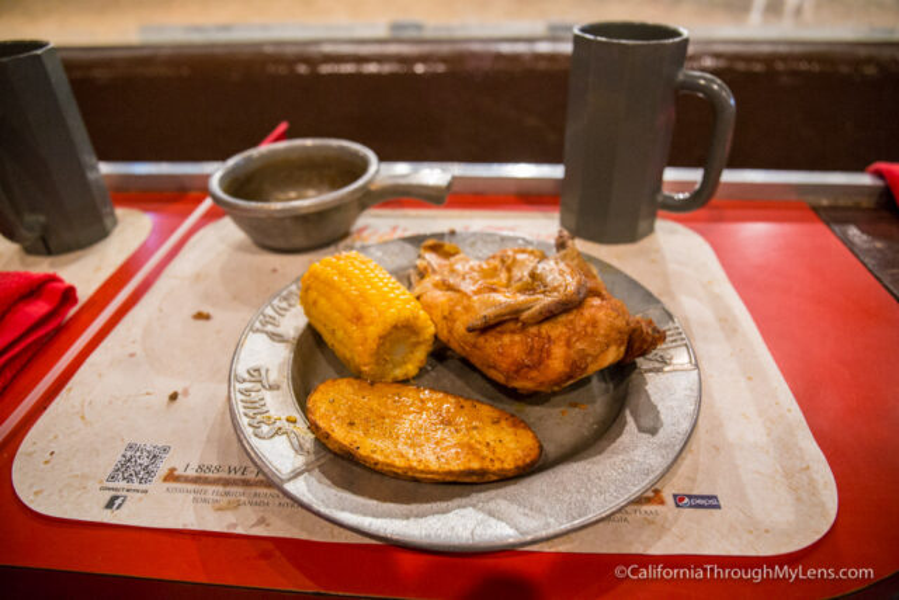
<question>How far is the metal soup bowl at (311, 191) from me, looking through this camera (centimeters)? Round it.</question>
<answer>It's 58 centimeters away.</answer>
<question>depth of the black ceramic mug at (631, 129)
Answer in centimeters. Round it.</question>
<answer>Depth: 49 centimeters.</answer>
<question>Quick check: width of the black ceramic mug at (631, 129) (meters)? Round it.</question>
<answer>roughly 0.13 meters</answer>
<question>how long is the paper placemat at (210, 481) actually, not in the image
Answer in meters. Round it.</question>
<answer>close to 0.44 meters</answer>
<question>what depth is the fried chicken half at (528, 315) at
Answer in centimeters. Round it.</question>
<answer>The camera is 37 centimeters from the fried chicken half at (528, 315).</answer>
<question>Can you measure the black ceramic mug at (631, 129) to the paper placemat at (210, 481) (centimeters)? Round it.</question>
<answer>Straight line: 38 centimeters.</answer>
